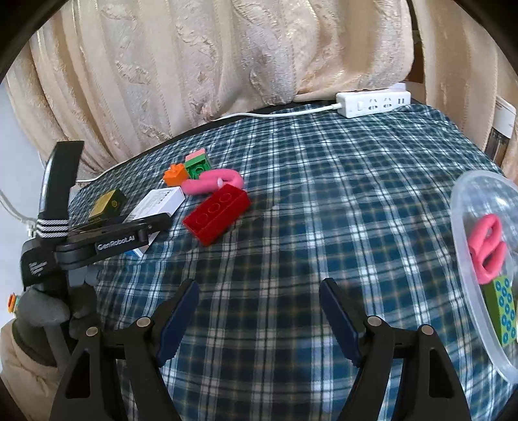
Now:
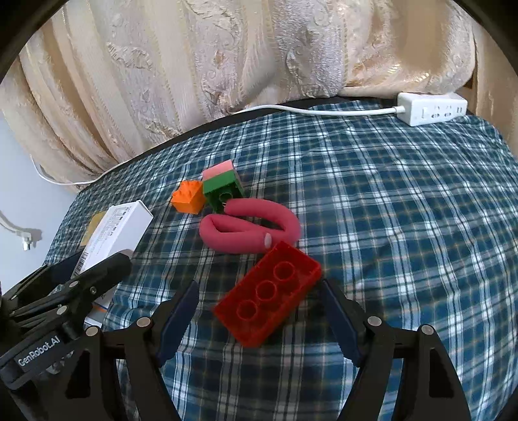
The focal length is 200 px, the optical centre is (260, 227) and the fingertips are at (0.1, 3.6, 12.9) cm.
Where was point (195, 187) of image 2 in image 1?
[180, 167]
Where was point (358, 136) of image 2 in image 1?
[299, 129]
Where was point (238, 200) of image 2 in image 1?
[206, 171]
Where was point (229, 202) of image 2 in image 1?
[201, 174]
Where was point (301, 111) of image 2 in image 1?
[262, 116]
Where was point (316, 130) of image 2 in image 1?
[270, 128]
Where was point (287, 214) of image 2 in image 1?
[235, 173]
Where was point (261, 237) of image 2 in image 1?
[215, 181]
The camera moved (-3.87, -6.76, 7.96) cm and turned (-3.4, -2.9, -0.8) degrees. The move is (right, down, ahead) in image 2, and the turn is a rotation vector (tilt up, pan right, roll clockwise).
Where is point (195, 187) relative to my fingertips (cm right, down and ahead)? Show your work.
In image 1: (180, 167)
Lens distortion: too large to triangulate
Depth ≈ 19.8 cm
Right of the camera ≈ -6.8 cm
Down from the camera ≈ -4.2 cm
From the fingertips = (right, down, depth) − fingertips = (-6.8, -4.2, 19.8) − (0.1, 3.6, 12.9) = (-6.9, -7.8, 6.9) cm
Would the fingertips close on that exact spot? no
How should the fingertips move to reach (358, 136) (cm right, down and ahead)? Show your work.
In image 1: (299, 129)
Lens distortion: too large to triangulate
Depth ≈ 20.6 cm
Right of the camera ≈ 12.1 cm
Down from the camera ≈ -11.3 cm
From the fingertips = (right, down, depth) − fingertips = (12.1, -11.3, 20.6) − (0.1, 3.6, 12.9) = (12.0, -14.9, 7.7) cm
Would the fingertips close on that exact spot? no
